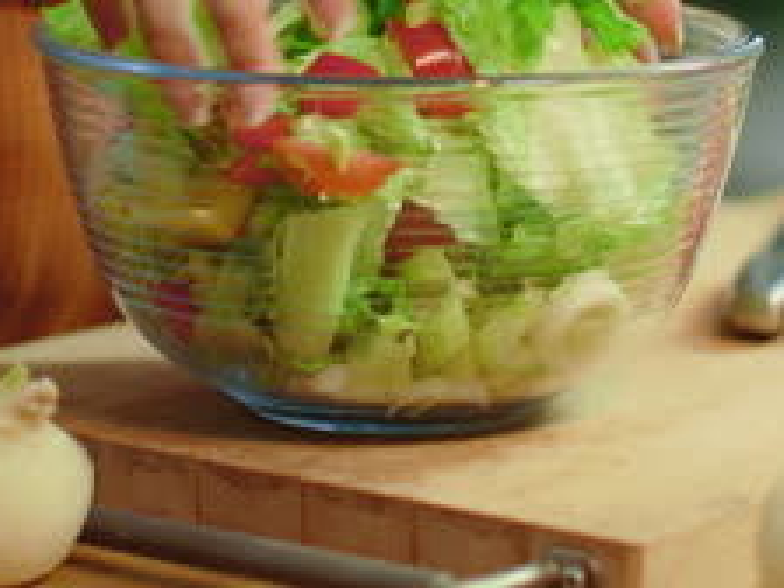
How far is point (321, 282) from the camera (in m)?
1.066
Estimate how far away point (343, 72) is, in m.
1.046
